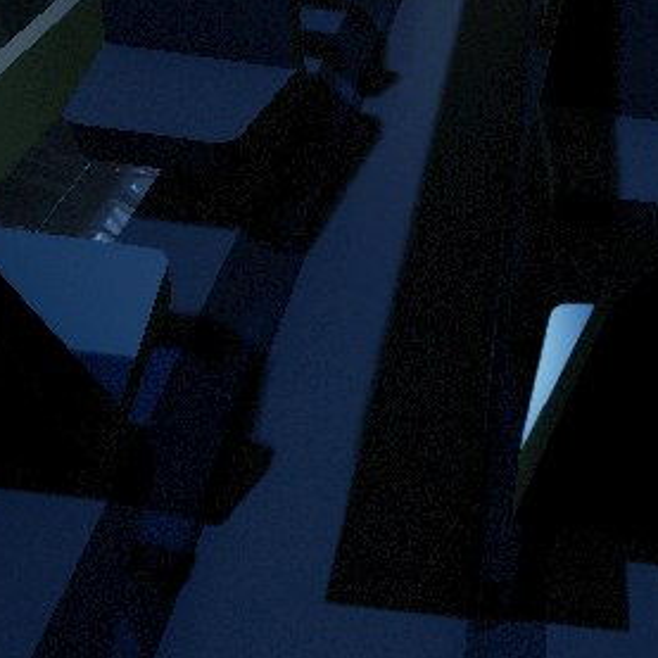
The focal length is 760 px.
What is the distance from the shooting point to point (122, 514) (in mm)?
1640

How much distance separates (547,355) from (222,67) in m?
1.31

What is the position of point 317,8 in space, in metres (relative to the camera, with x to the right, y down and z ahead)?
(-0.01, -1.30, 3.28)

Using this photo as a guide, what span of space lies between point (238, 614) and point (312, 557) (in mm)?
186

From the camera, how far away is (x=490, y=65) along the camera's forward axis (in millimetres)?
3296

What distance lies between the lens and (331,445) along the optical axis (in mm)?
1893

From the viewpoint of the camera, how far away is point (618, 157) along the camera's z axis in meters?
1.90

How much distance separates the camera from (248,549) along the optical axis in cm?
171

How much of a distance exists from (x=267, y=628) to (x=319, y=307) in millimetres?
950

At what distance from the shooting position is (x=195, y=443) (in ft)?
6.03

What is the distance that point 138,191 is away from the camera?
678 cm

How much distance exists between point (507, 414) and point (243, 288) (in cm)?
79

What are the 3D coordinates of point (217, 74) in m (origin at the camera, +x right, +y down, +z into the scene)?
(-0.27, -0.67, 2.20)

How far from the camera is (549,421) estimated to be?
3.37 ft

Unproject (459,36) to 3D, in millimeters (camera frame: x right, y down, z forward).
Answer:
(621, -1320, 3487)

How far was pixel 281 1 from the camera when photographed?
7.04 feet

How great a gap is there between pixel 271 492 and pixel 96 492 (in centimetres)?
37
